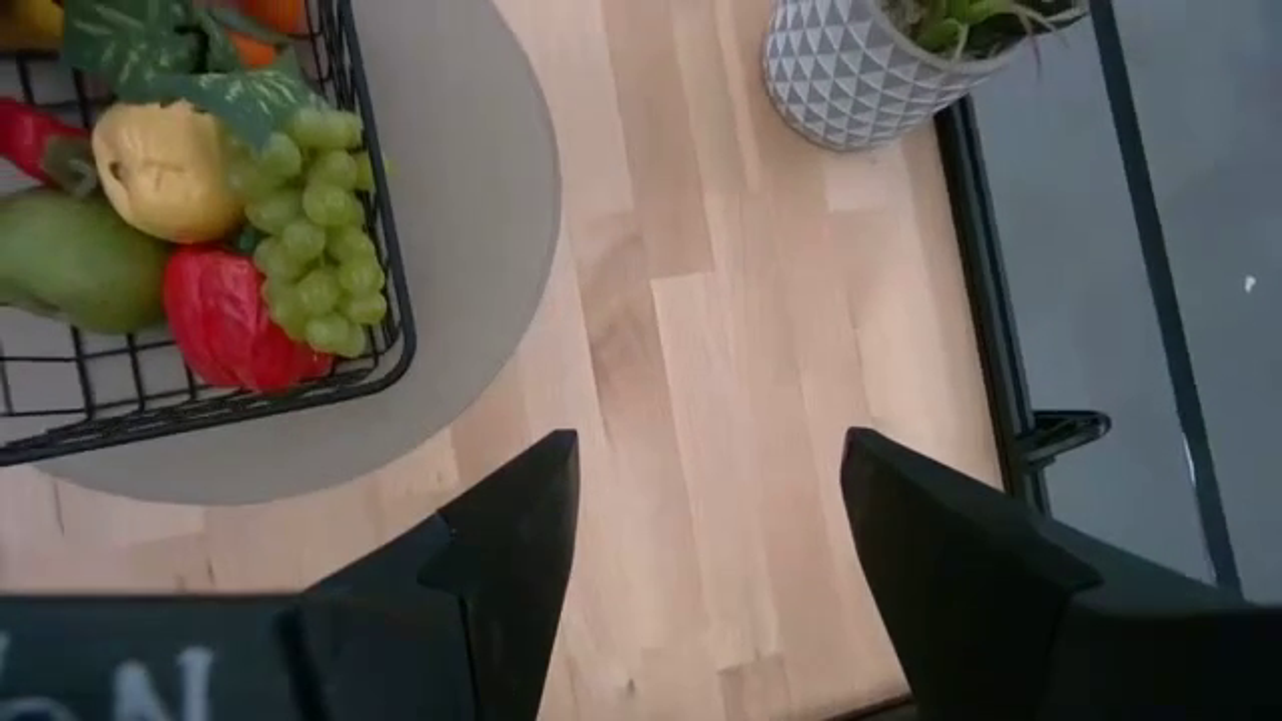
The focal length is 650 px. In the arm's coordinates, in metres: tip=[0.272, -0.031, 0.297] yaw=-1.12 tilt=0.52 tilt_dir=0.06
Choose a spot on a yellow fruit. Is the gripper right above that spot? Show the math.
Yellow fruit: at (173, 171)
Going straight down, the gripper lands at: (554, 442)
Offset right in the picture ≈ -0.163 m
Offset up in the picture ≈ 0.109 m
Picture right, in the arm's axes = (cos(yaw), sin(yaw)) = (cos(-1.12), sin(-1.12)) = (0.436, -0.900)
Picture up, in the arm's axes = (-sin(yaw), cos(yaw)) = (0.900, 0.436)
Move = offset right · picture right + offset up · picture up = -0.163 · (0.436, -0.900) + 0.109 · (0.900, 0.436) = (0.027, 0.194) m
New position = tip + move = (0.272, -0.031) + (0.027, 0.194) = (0.299, 0.163) m
Length of the move = √(0.027² + 0.194²) = 0.196 m
Lined up (within 0.02 m)? 0.196 ≥ 0.02, so no
